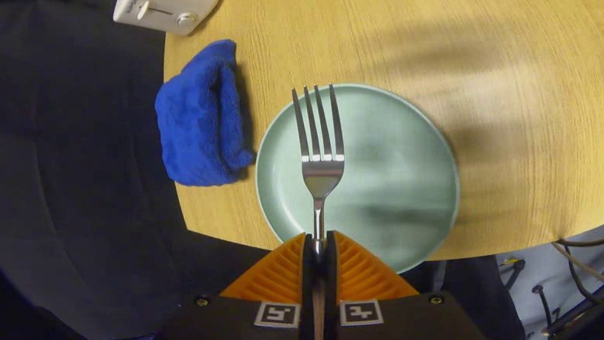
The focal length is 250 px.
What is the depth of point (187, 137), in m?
0.273
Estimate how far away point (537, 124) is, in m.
0.161
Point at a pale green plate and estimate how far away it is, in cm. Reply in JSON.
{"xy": [393, 202], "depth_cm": 21.9}
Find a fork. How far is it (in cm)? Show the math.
Location: (320, 163)
Endpoints: (302, 174), (343, 169)
Span in pixels = √((343 - 302)² + (174 - 169)²) = 41 px
Physical span ≈ 2.3 cm
Depth = focal length × physical span / span in pixels = 250 × 2.3 / 41 = 14.0 cm
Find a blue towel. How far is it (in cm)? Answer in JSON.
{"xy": [197, 103], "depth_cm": 26.0}
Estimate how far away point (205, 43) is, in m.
0.370
